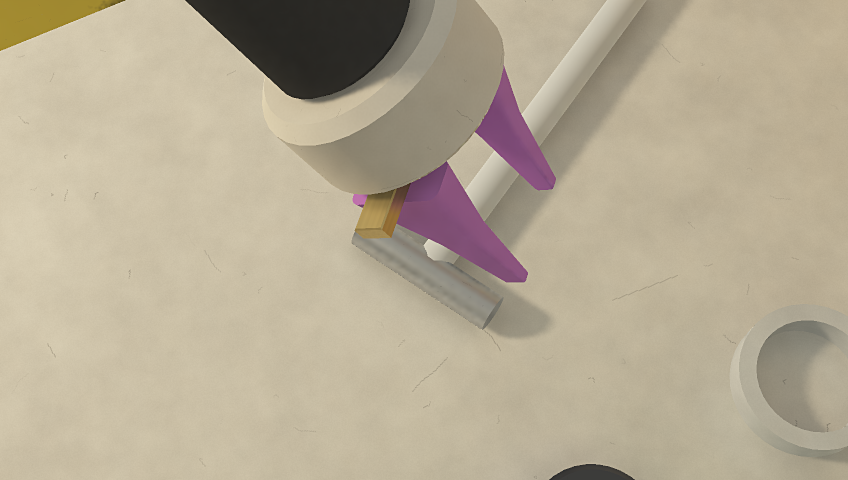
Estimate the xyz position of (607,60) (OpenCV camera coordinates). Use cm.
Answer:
(14.0, -13.7, 85.2)

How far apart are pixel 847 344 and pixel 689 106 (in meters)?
0.21

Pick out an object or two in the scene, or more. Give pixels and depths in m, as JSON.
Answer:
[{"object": "hammer", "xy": [498, 176], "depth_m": 0.789}]

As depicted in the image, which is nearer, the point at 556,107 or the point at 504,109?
the point at 504,109

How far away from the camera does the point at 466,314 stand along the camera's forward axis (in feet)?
2.49

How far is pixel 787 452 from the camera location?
741 mm

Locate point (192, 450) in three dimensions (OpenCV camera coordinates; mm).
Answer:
(-154, 140, 741)

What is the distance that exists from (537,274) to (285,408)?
0.20 meters

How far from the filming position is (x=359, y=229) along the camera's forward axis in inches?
13.93

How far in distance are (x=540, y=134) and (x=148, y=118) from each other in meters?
0.29

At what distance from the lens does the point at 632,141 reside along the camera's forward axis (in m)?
0.83

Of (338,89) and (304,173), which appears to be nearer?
(338,89)

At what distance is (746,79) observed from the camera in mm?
847

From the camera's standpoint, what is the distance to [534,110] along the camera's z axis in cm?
80.8

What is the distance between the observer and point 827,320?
2.466 feet

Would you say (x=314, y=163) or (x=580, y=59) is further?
(x=580, y=59)

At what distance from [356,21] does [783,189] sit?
0.57 metres

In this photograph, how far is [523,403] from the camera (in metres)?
0.75
